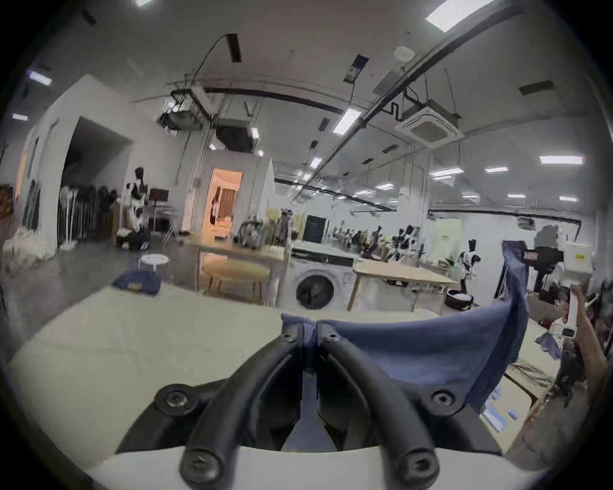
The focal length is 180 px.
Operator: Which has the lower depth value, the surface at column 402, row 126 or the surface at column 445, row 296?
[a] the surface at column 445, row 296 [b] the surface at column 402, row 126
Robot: a
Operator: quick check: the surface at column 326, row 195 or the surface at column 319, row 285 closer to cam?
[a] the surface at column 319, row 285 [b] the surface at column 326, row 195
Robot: a
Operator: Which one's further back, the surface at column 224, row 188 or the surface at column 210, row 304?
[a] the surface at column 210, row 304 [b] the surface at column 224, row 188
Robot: b
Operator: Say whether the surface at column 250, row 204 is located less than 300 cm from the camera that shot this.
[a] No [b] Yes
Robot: a
